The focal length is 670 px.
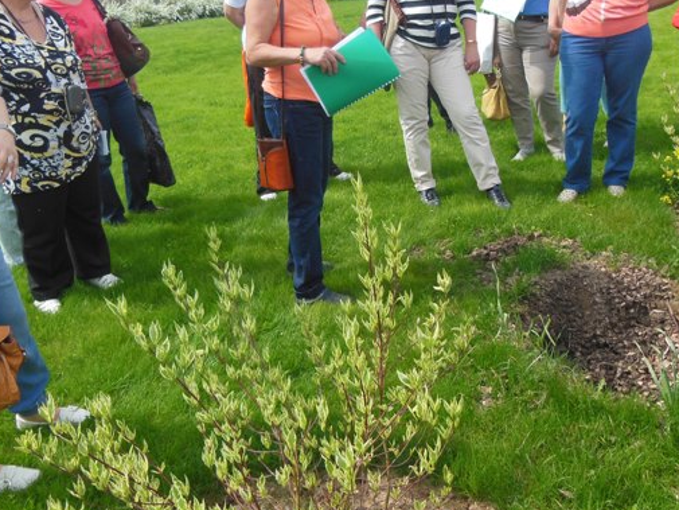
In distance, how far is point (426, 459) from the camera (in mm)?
2152

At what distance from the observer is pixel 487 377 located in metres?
3.22

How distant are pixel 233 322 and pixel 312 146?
74.9 inches

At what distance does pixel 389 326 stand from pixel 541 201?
3.46 m

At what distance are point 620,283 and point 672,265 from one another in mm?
320

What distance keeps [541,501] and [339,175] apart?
4.21 m

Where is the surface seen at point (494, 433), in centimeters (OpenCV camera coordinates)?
(65, 74, 286)

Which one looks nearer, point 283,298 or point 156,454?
point 156,454

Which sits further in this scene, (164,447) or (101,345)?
(101,345)

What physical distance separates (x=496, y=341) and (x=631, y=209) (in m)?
2.02

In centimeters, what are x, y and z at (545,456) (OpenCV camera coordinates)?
(82, 80, 273)

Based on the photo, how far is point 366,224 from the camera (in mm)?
1992

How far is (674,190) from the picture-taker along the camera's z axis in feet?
16.3

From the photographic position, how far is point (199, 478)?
2.88m

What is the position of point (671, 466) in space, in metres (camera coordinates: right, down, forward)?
(1.27, 0.80, 2.61)

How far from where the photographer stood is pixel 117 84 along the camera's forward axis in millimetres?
5270

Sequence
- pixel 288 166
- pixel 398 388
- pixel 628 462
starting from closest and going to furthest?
pixel 398 388
pixel 628 462
pixel 288 166

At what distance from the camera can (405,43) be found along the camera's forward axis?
16.2 ft

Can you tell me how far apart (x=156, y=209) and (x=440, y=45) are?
9.35 feet

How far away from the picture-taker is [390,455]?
280 centimetres

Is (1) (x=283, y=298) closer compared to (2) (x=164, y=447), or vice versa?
(2) (x=164, y=447)

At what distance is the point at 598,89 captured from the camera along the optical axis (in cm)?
488

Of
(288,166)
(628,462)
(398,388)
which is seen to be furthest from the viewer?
(288,166)
